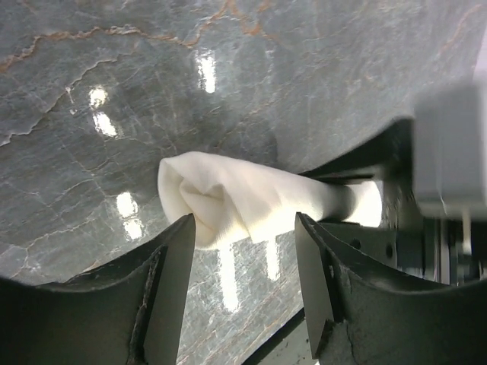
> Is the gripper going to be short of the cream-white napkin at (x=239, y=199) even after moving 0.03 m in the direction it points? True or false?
false
